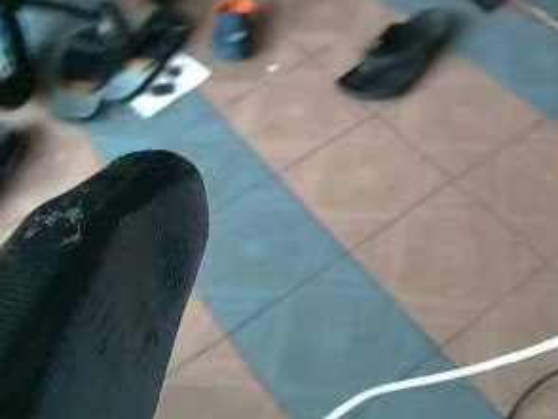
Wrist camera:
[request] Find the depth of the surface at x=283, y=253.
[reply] 1048 mm
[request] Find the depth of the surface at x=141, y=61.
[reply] 1319 mm
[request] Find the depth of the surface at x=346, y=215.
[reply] 1063 mm
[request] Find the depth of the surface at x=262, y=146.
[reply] 1167 mm
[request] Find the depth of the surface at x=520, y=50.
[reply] 1187 mm
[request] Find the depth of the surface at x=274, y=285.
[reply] 1022 mm
